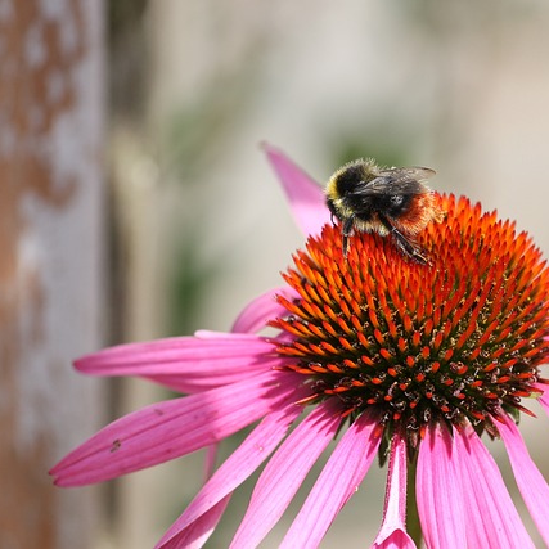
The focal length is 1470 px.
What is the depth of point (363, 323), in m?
0.176
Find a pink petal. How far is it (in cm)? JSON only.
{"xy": [174, 428], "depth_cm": 17.0}
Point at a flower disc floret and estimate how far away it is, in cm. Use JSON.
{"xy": [423, 322], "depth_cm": 17.4}
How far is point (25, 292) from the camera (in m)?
0.209
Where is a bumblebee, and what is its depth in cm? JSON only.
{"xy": [383, 203], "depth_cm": 18.2}
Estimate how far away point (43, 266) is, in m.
0.210
